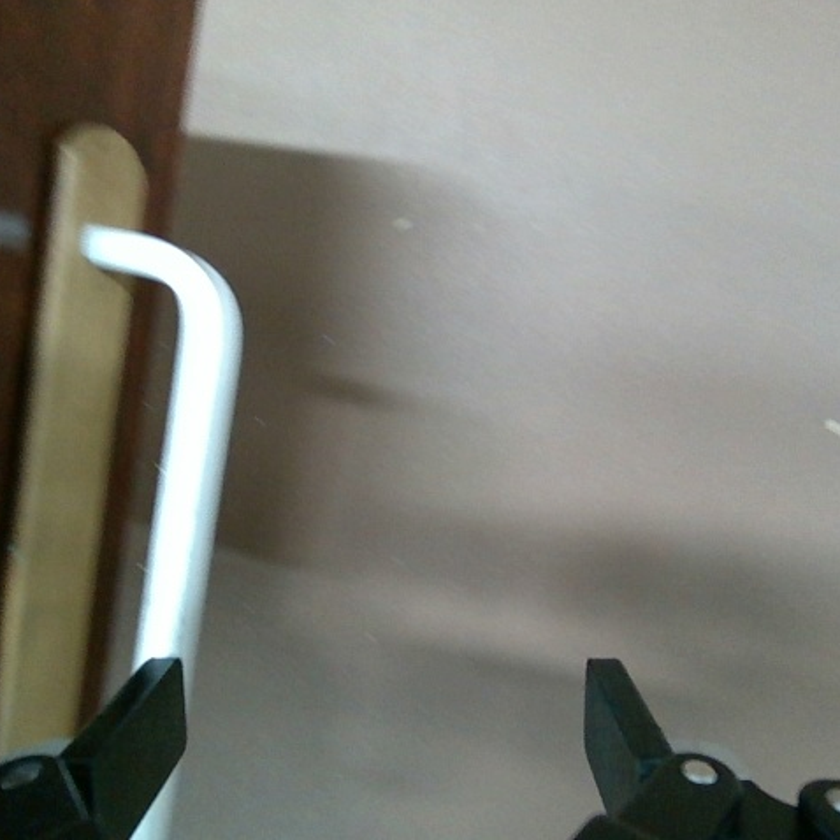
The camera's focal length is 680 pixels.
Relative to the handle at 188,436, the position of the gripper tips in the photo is lower.
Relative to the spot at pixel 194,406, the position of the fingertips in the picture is lower.
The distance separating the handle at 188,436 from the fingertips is 7.5 centimetres.
